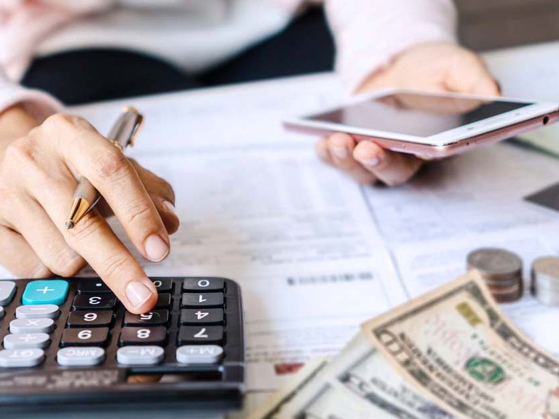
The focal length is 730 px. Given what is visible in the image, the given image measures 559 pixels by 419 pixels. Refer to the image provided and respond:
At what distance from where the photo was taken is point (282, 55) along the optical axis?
861 millimetres

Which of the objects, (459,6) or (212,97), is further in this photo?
(459,6)

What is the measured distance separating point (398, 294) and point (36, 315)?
0.21 m

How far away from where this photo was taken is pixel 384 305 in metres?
0.44

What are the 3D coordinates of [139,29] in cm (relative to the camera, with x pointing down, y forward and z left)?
(-21, 83, 16)

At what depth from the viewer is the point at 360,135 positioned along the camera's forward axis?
0.53 metres

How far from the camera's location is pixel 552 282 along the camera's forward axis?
0.42 meters

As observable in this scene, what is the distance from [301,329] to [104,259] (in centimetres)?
12

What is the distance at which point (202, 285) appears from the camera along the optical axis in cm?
41

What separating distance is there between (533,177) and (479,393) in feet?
0.94

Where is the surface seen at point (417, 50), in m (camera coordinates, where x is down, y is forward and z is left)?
(-0.15, 0.70, -0.13)

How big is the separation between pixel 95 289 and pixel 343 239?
0.19m

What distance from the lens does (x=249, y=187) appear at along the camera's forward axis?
0.61m

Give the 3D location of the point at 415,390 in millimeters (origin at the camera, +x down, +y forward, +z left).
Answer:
(89, 355, -67)

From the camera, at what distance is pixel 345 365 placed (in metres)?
0.37

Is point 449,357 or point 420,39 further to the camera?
point 420,39

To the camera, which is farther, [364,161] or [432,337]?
[364,161]

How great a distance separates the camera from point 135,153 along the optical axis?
2.20ft

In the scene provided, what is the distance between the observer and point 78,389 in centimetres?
32

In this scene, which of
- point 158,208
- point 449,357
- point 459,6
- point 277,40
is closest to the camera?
point 449,357

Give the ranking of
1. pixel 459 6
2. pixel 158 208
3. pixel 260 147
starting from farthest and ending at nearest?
1. pixel 459 6
2. pixel 260 147
3. pixel 158 208

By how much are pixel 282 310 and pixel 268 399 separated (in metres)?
0.09

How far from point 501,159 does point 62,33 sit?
0.50 m
